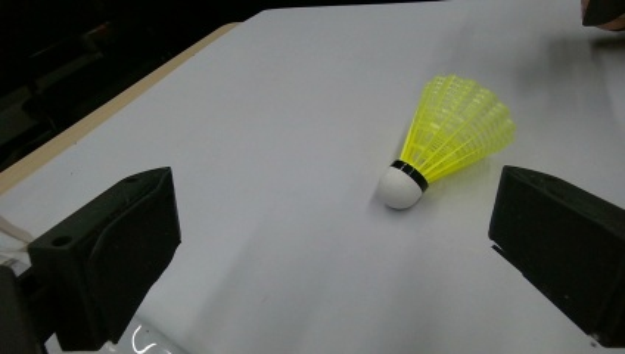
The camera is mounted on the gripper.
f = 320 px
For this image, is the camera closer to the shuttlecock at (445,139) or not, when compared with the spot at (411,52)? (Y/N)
Y
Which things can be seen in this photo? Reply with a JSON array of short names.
["shuttlecock", "white tabletop", "two black gripper fingers", "clear shiny object at the bottom left", "dark object at the top right"]
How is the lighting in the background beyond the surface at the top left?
Very dark
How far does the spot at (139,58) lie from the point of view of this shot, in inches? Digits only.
47.0
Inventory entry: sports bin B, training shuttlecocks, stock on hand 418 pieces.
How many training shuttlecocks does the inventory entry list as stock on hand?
418 pieces
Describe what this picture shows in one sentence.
A yellow shuttlecock with a white tip lies on a white surface between two black gripper fingers.
